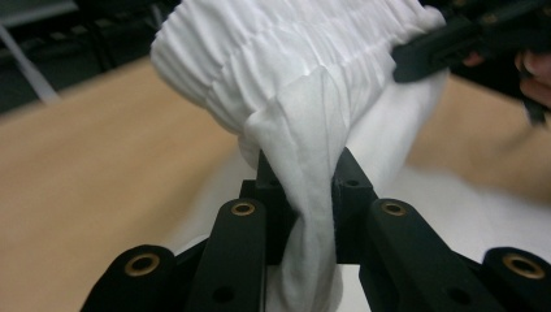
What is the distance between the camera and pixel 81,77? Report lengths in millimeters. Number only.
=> 1498
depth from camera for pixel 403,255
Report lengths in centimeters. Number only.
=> 5.6
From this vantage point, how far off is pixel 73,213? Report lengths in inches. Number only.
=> 10.8
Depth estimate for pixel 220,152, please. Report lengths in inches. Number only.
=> 12.9
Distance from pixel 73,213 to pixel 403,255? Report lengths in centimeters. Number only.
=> 31.4
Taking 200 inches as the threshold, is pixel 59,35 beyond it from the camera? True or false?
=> False.
